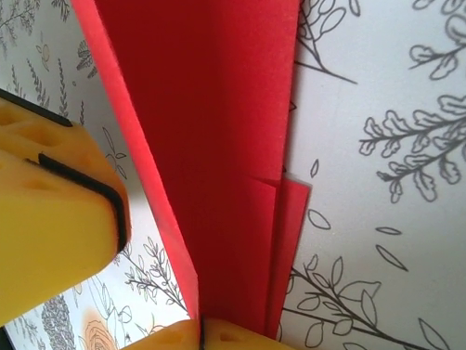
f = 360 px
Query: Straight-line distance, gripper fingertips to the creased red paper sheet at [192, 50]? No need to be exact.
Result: 7 centimeters
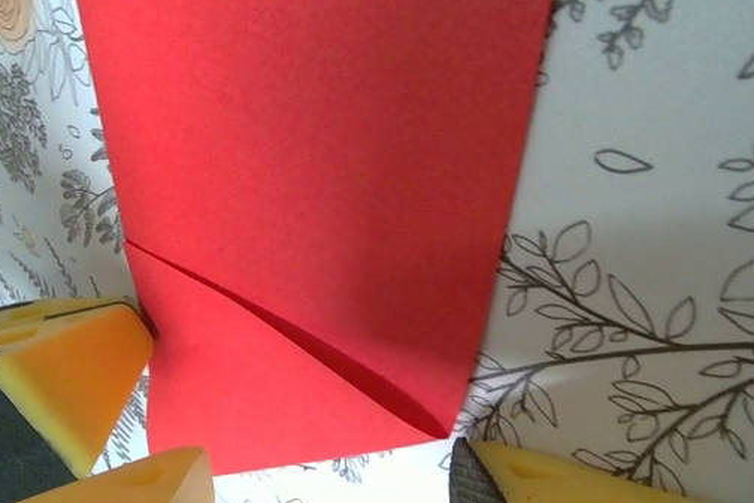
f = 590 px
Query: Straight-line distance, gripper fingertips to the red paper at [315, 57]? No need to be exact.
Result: 6 centimeters
